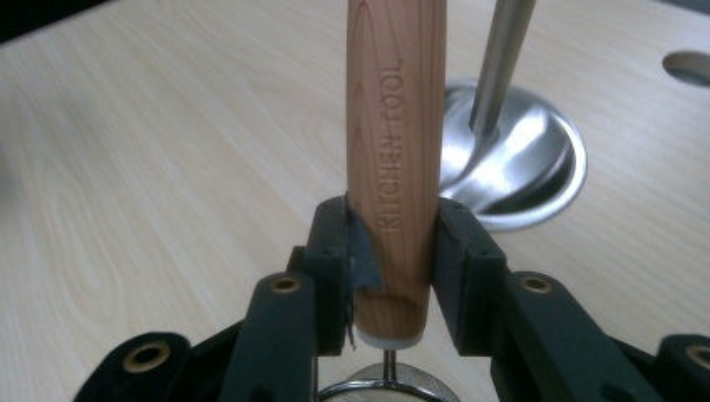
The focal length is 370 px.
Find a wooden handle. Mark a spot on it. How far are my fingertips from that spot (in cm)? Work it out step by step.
Where the fingertips would meet: pixel (383, 222), depth ≈ 11.2 cm
Wooden handle: pixel (396, 27), depth ≈ 7.6 cm
Forward = object depth − fingertip depth = 7.6 − 11.2 = -3.6 cm
Right of the fingertips ≈ 0.0 cm
Down from the fingertips ≈ -4.3 cm
Straight-line distance = √(forward² + right² + down²) = √((-3.6)² + 0.0² + (-4.3)²) = 5.6 cm
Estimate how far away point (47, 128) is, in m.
0.322
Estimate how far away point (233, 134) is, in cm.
29.2
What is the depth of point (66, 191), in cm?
27.7
